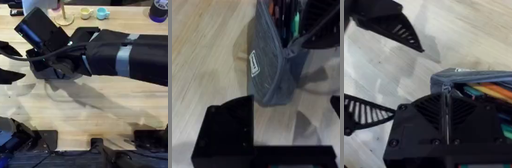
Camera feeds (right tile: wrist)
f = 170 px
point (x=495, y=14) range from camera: 31.3 centimeters.
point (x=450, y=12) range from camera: 34.5 centimeters.
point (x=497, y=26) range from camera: 30.8 centimeters.
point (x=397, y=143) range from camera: 11.2 centimeters.
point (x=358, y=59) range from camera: 40.6 centimeters.
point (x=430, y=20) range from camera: 35.8 centimeters.
